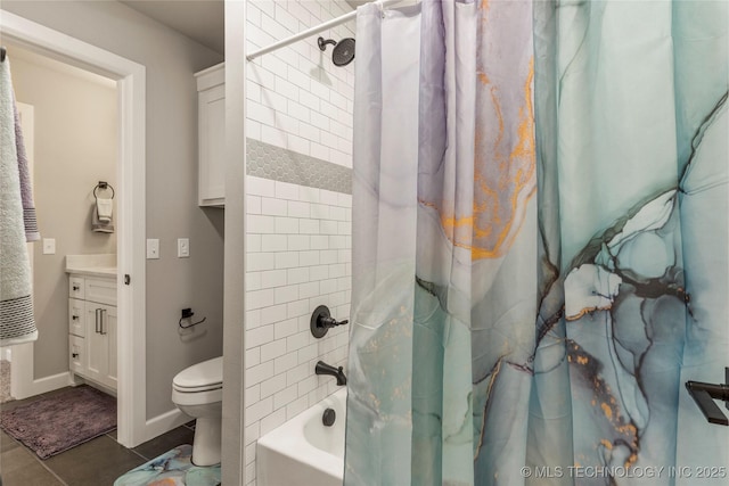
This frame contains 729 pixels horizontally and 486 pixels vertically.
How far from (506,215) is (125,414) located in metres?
2.41

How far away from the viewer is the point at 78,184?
3.04 m

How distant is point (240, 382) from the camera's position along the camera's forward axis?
133 centimetres

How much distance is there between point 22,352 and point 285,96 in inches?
114

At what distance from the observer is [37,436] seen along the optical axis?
2.09 metres

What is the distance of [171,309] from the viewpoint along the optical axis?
231 cm

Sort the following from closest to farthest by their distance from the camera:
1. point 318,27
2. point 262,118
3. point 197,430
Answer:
point 318,27, point 262,118, point 197,430

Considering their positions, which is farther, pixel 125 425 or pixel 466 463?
pixel 125 425

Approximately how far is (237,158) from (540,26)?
3.49 feet

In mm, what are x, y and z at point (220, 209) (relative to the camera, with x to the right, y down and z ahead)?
(-1084, -249, 2625)

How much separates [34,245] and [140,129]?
1.51 metres

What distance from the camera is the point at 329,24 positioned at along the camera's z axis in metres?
1.07

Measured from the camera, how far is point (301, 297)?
5.25ft

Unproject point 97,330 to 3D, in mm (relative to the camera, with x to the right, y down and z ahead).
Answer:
(-2008, 659, 2623)

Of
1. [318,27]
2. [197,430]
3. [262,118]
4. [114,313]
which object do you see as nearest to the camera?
[318,27]

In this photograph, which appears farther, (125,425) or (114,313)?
(114,313)

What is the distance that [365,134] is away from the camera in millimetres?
950

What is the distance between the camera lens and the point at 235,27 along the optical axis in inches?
53.7

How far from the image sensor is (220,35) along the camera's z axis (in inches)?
95.8

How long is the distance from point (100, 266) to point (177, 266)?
4.44 feet

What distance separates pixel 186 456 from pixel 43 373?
5.75ft

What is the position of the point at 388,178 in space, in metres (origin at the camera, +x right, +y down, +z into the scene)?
(0.06, -0.17, 0.92)

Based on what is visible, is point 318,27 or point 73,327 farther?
point 73,327
